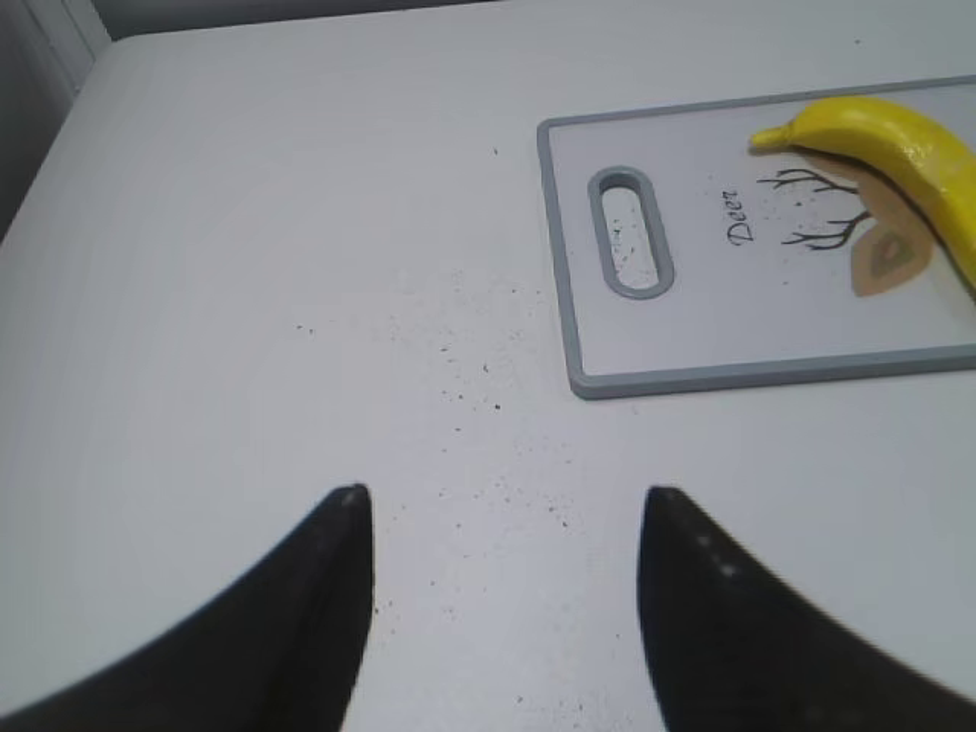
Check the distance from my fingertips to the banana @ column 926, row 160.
about 0.410 metres
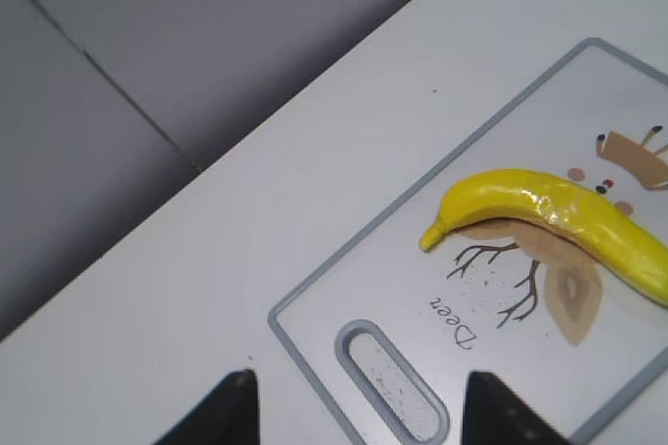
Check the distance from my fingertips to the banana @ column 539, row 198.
about 0.315 metres
